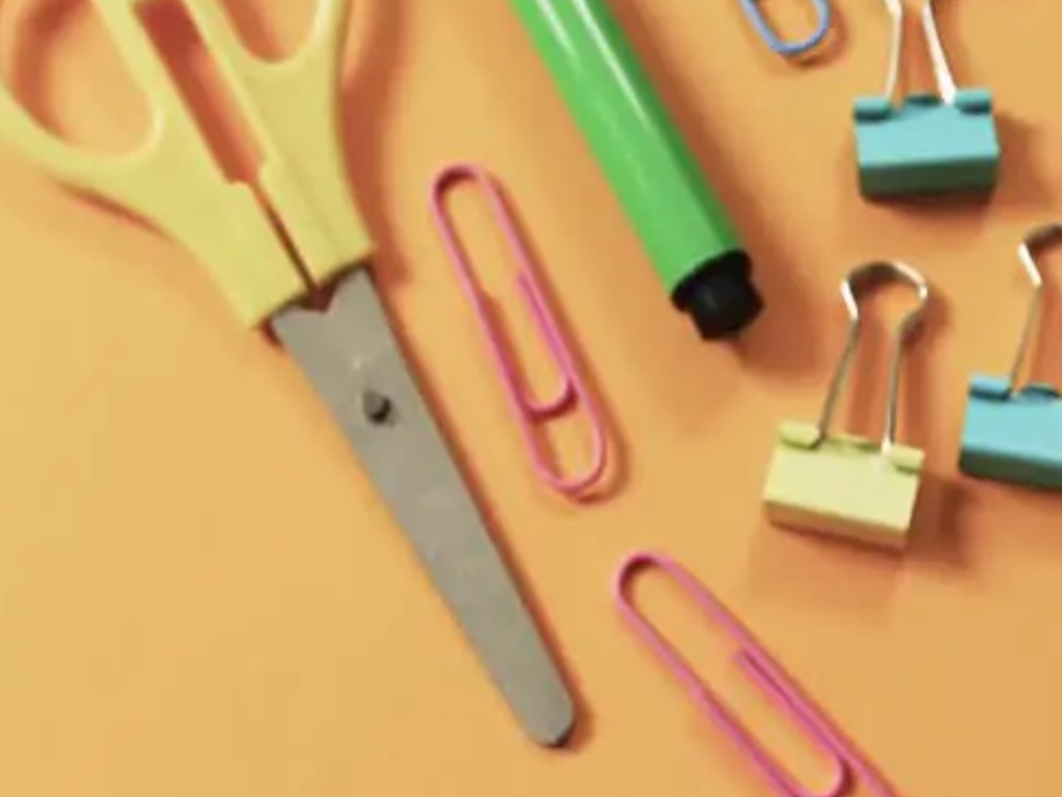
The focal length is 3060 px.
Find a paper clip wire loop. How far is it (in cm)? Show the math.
Position in the image: (542, 327)
Opposite edges: (451, 164), (590, 495)
Span in the image = √((590 − 451)² + (495 − 164)²) = 359 px
Real span ≈ 4.8 cm
Distance from the camera = focal length × real span / span in the image = 3060 × 4.8 / 359 = 40.9 cm
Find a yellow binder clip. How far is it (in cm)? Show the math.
Position in the image: (851, 460)
Opposite edges: (832, 536), (891, 262)
Span in the image = √((891 − 832)² + (536 − 262)²) = 280 px
Real span ≈ 3.7 cm
Distance from the camera = focal length × real span / span in the image = 3060 × 3.7 / 280 = 40.4 cm
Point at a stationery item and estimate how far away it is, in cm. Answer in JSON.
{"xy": [264, 221], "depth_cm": 41.0}
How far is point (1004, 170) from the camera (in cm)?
42.4
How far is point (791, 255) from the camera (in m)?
0.420
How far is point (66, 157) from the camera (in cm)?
41.0
